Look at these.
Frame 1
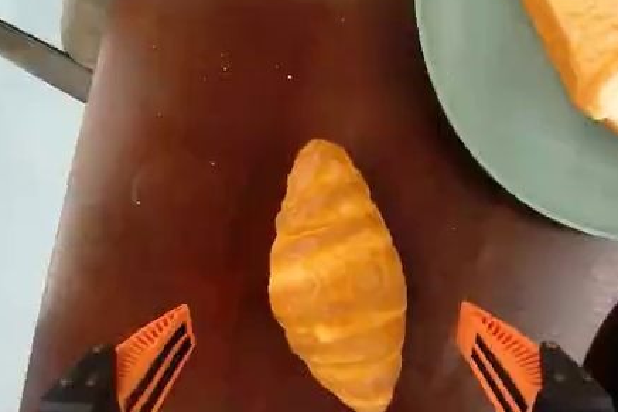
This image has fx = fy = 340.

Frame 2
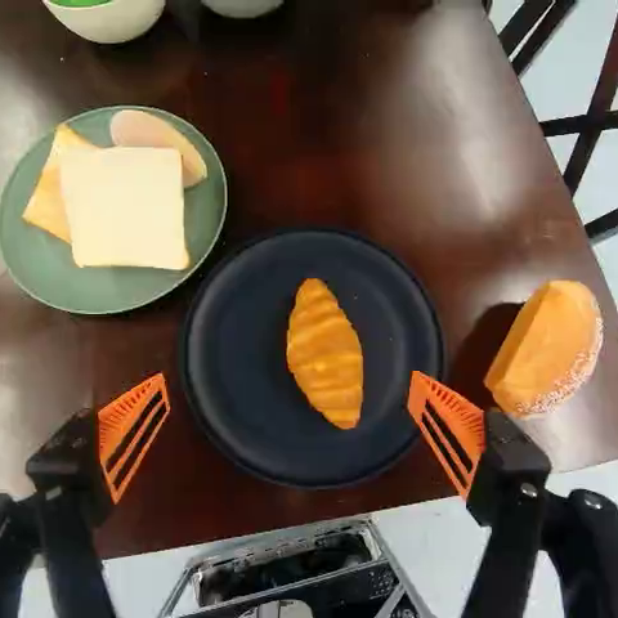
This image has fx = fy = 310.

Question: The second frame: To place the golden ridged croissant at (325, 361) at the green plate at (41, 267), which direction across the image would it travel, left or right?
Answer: left

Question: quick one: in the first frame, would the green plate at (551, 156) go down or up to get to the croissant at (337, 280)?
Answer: down

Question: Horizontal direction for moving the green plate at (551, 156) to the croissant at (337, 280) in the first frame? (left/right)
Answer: left

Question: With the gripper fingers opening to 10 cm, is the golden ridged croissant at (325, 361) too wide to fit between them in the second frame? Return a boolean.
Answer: False

